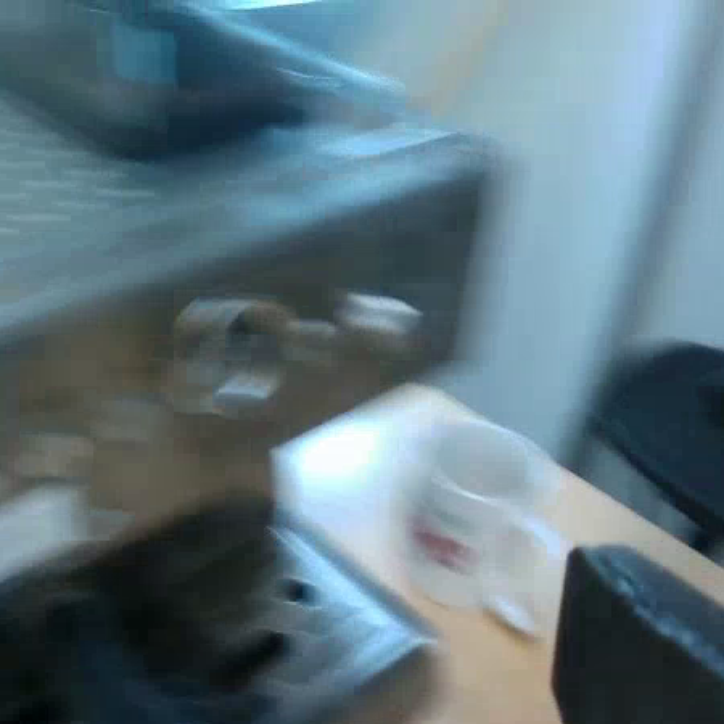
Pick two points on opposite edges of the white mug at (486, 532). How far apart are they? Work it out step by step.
Real size ≈ 11.6 cm
Endpoints: (472, 606), (507, 430)
Apparent size = √((507 − 472)² + (606 − 430)²) = 179 px
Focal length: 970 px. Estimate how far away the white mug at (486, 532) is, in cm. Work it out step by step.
Depth = focal length × real size ÷ apparent size = 970 × 11.6 ÷ 179 = 62.9 cm
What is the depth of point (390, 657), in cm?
51.7
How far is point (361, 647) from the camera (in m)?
0.519
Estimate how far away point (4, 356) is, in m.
0.260
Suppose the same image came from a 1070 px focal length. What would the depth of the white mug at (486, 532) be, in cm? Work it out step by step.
Depth = focal length × real size ÷ apparent size = 1070 × 11.6 ÷ 179 = 69.3 cm
